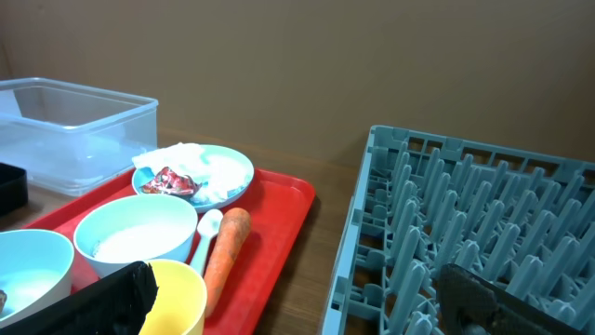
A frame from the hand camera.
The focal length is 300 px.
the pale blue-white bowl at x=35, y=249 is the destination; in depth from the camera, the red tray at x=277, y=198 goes closer
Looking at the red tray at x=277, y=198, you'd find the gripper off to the right in this shot.
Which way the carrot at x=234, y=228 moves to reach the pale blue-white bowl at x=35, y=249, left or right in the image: left.
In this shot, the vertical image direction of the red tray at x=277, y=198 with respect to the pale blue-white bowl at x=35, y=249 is up.
